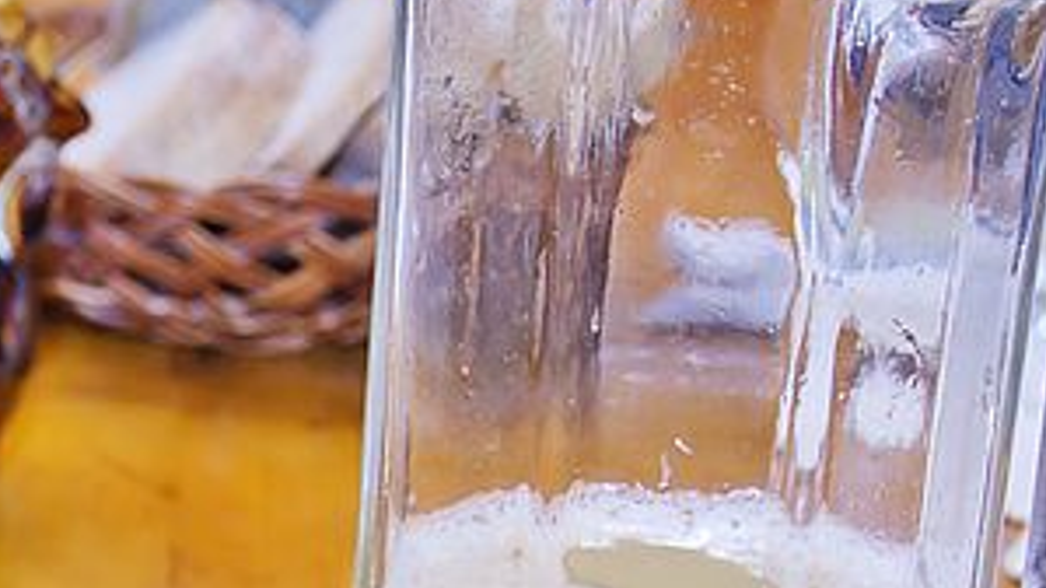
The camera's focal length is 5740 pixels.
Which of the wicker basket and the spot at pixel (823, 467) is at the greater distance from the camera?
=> the wicker basket
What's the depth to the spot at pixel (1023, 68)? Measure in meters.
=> 0.768 m
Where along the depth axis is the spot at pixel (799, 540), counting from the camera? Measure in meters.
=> 0.800 m
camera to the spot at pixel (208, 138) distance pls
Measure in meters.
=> 1.179 m
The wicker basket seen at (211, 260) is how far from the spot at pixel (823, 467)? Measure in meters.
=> 0.369 m
